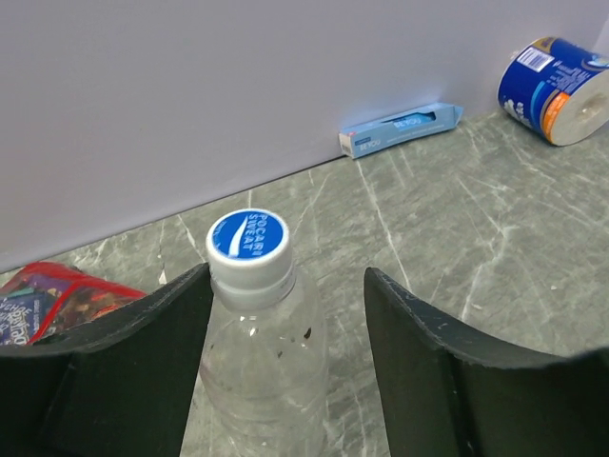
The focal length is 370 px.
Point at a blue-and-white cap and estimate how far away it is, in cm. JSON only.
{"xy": [248, 243], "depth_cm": 12.6}
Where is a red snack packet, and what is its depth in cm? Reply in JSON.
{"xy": [79, 297], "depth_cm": 30.8}
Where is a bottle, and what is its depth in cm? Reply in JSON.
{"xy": [265, 347], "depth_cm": 15.1}
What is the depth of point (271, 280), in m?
0.129
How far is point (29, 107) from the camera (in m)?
0.326
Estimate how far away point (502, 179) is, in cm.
44.7
